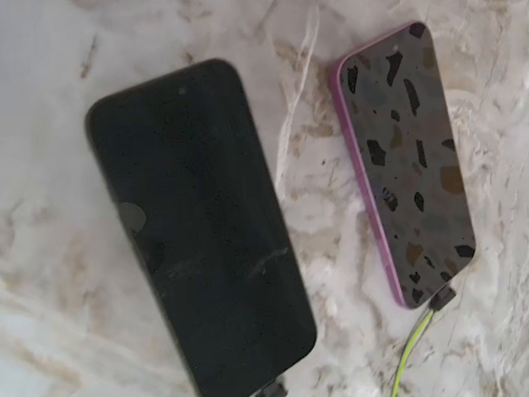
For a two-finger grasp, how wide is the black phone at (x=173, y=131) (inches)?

Roughly 2.7 inches.

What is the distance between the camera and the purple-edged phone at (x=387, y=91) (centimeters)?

Approximately 23.2 centimeters.

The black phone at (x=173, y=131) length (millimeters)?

146 millimeters, roughly.

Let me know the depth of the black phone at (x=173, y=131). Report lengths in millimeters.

It's 184 millimeters away.

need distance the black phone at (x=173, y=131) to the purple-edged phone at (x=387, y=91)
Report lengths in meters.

About 0.121 meters.

